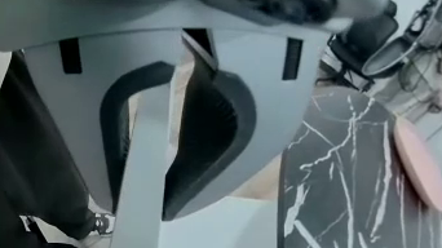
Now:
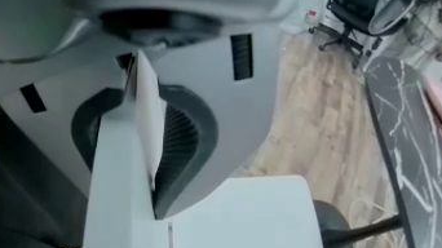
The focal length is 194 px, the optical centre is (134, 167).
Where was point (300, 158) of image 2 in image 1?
[256, 186]
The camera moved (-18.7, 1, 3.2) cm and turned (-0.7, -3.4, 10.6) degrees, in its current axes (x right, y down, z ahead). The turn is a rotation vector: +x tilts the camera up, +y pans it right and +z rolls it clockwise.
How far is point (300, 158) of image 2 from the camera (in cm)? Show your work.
Same point in image 1: (256, 186)
Lens distortion: too large to triangulate
Depth by eye ≈ 88.4 cm
